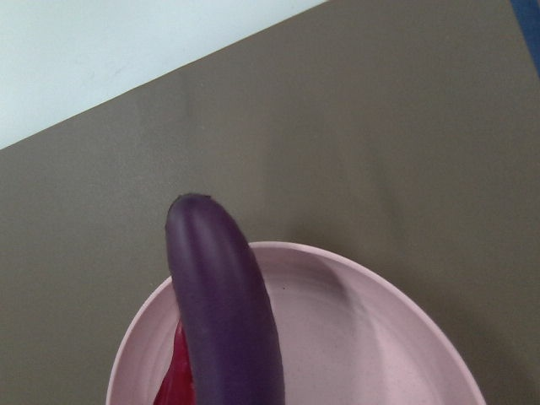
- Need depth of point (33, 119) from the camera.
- roughly 17.7 in
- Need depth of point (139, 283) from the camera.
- roughly 10.2 in
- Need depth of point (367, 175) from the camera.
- roughly 8.4 in
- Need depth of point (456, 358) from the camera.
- roughly 6.3 in
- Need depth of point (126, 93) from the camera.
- roughly 11.0 in
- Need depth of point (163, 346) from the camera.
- roughly 9.1 in
